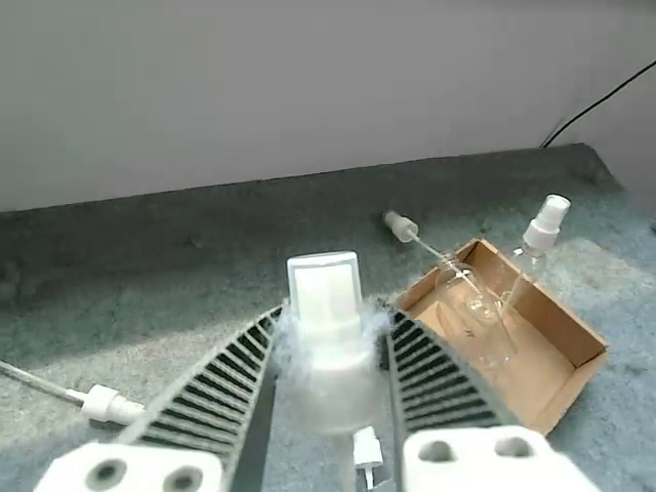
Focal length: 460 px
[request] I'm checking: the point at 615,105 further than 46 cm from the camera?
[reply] yes
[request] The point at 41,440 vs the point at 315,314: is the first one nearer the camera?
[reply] no
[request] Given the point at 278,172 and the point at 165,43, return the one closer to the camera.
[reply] the point at 165,43
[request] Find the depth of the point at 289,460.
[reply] 35.0 cm
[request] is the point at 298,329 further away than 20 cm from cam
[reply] no
